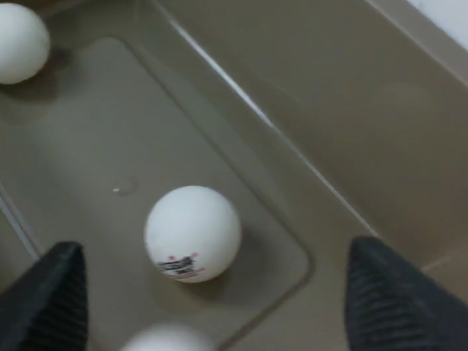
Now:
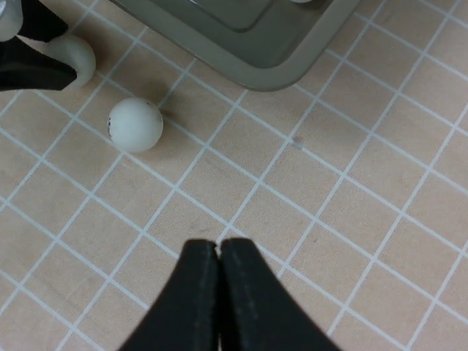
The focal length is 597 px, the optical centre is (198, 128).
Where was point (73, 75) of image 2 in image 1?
out of view
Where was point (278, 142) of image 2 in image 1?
out of view
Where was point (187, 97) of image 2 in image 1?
out of view
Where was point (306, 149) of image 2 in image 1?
out of view
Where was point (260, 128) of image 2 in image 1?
out of view
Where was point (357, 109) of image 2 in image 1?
out of view
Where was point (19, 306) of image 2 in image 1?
out of view
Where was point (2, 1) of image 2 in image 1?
out of view
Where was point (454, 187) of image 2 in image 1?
out of view
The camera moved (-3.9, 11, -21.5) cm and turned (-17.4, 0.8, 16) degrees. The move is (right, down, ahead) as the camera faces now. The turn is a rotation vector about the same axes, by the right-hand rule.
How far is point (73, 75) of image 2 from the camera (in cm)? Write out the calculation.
In image 1: out of view, so can't triangulate
Depth ≈ 42.0 cm
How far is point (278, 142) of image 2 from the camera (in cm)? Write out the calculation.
In image 1: out of view, so can't triangulate
Depth ≈ 44.7 cm
